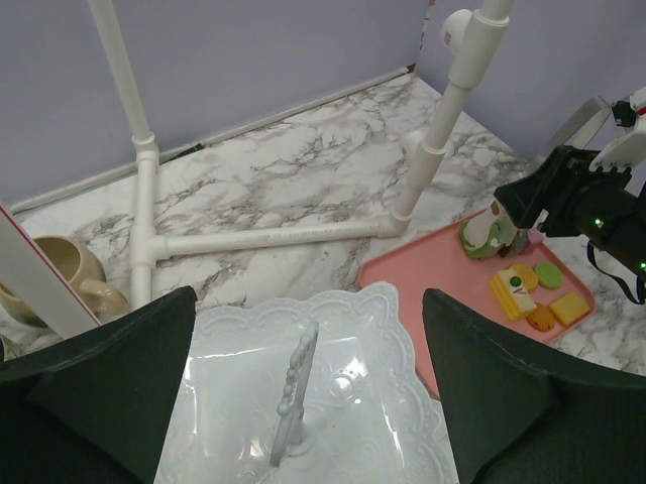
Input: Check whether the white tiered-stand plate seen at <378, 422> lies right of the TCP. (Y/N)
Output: Y
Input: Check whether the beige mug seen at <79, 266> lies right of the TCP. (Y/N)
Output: N
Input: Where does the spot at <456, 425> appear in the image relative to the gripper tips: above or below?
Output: below
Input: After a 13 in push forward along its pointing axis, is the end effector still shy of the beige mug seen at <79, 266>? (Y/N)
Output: N
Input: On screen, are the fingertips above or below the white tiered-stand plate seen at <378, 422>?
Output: above
